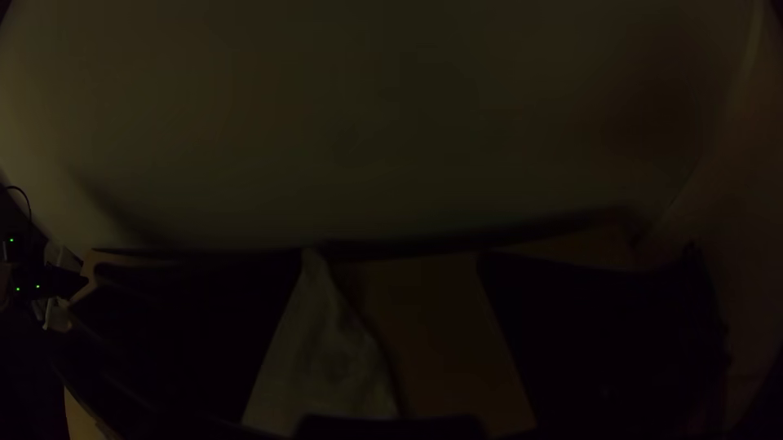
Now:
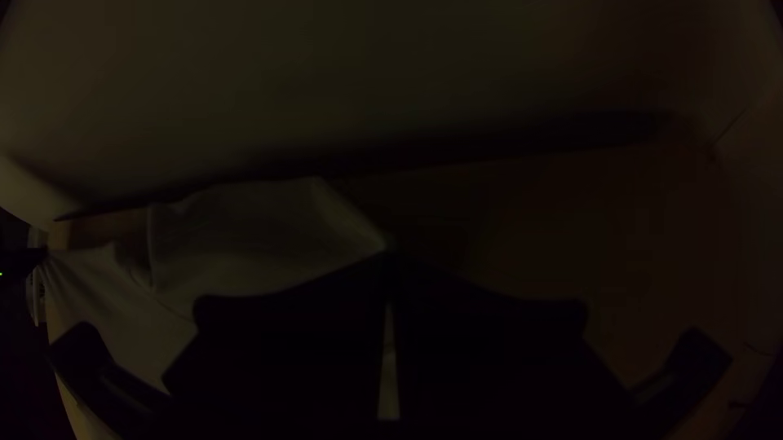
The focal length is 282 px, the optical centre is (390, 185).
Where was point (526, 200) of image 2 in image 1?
[455, 274]
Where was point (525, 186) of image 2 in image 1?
[456, 267]
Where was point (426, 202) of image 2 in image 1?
[405, 274]
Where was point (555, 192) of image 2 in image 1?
[473, 270]
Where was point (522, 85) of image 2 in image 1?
[460, 214]
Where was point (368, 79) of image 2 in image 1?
[380, 213]
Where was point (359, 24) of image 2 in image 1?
[377, 192]
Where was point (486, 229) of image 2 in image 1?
[433, 287]
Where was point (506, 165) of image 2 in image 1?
[447, 257]
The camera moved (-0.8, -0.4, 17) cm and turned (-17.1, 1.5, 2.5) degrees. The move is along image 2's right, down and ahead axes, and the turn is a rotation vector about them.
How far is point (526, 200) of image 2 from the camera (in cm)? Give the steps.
Match in image 1: (455, 274)
Lens distortion: too large to triangulate
Estimated depth ≈ 14.3 cm
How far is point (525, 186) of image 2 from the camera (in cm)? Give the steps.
Match in image 1: (456, 267)
Lens distortion: too large to triangulate
Estimated depth ≈ 14.6 cm
